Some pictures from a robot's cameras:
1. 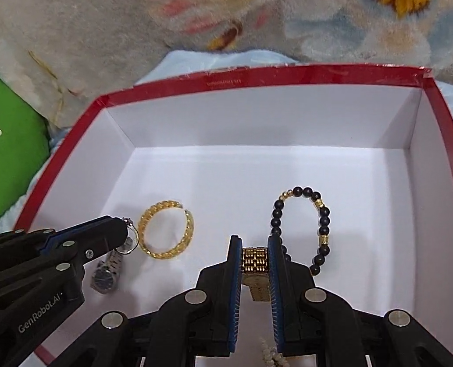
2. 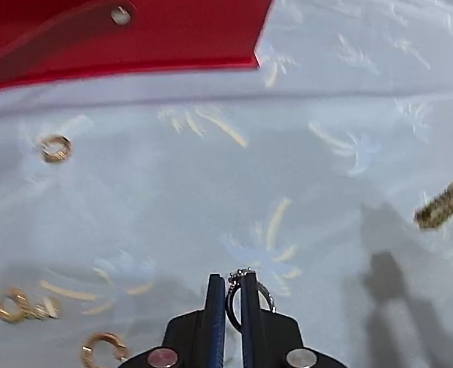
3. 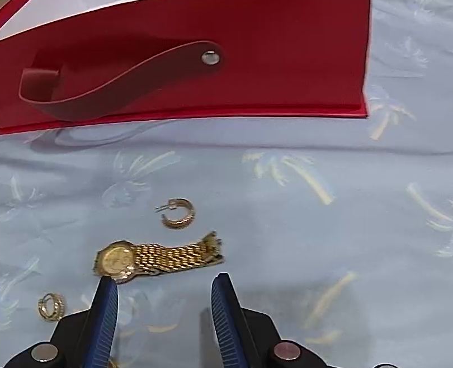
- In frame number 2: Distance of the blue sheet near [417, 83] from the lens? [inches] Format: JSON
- {"answer_in": 12.0}
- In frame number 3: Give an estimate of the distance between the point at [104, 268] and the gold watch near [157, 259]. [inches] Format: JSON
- {"answer_in": 1.1}
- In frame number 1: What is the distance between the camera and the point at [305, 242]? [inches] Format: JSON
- {"answer_in": 7.7}
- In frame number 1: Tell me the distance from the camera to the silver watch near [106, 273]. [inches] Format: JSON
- {"answer_in": 9.0}
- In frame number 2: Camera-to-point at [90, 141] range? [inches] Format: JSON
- {"answer_in": 7.8}
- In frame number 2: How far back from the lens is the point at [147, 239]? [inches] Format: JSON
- {"answer_in": 6.8}
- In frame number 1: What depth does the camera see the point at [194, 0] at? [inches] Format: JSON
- {"answer_in": 8.9}
